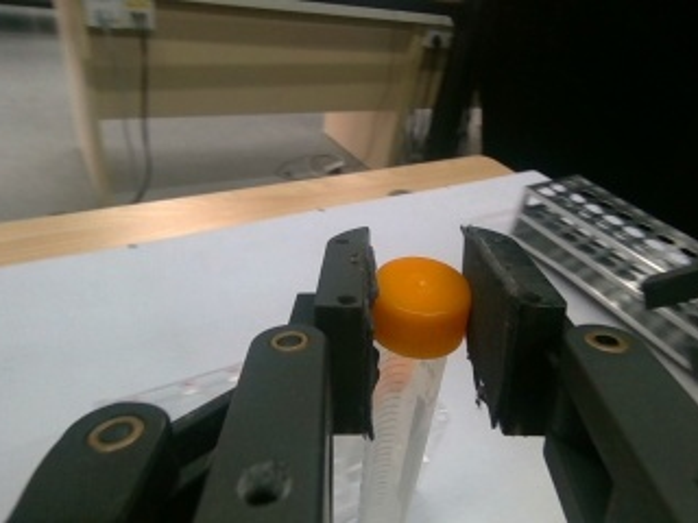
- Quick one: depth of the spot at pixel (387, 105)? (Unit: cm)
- 185.6 centimeters
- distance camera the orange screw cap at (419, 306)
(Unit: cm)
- 9.7 centimeters
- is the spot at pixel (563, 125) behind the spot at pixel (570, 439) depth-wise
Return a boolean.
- true
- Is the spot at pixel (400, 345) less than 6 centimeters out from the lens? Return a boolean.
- false
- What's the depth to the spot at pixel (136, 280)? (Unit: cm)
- 39.8 centimeters
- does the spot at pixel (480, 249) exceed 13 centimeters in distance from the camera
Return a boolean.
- false
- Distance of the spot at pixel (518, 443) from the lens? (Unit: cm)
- 32.6 centimeters
